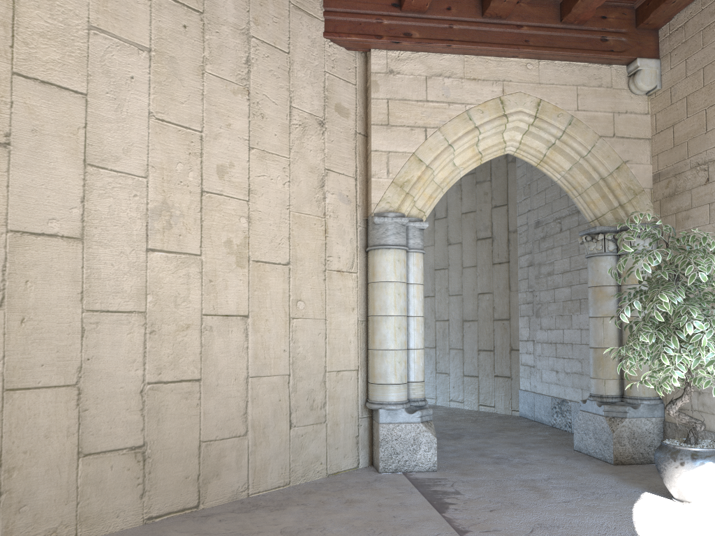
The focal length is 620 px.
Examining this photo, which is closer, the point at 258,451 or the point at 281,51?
the point at 258,451

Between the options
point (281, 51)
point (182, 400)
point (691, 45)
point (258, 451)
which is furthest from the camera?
point (691, 45)

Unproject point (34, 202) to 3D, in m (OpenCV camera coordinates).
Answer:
(-1.41, -0.41, 2.70)

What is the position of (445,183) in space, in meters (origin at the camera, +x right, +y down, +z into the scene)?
(0.65, -0.83, 4.54)

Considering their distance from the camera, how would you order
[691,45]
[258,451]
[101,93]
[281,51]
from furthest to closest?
1. [691,45]
2. [281,51]
3. [258,451]
4. [101,93]

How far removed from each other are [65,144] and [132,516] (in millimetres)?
1780

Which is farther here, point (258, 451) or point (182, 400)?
point (258, 451)

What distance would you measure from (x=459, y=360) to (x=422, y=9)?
4.56 metres

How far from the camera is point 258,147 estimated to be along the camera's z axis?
12.1ft

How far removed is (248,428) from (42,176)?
5.62 feet

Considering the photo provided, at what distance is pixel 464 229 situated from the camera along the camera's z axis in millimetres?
7773

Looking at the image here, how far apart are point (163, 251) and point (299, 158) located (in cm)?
120

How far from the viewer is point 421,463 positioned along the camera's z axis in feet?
13.7

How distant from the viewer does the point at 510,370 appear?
280 inches

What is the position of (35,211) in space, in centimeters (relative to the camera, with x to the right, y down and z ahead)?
(-140, -37, 270)

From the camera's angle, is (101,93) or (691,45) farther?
(691,45)

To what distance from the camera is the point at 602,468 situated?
14.0 ft

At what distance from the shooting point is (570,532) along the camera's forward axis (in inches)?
114

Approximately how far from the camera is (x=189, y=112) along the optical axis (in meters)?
3.33

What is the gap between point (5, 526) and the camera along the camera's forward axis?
256 cm

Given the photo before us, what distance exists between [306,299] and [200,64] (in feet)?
4.94

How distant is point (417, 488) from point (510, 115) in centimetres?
268

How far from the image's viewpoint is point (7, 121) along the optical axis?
2625mm
